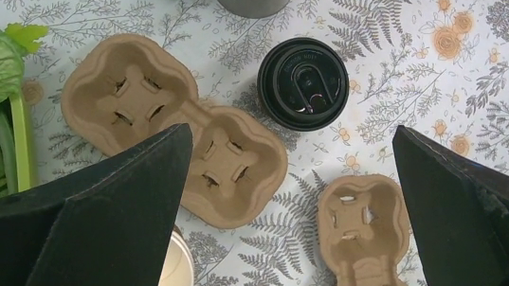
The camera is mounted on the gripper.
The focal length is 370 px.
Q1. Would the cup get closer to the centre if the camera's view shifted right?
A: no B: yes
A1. A: no

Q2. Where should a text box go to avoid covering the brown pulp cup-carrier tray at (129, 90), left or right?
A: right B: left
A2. A: right

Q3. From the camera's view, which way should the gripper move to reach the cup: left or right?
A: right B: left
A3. B: left

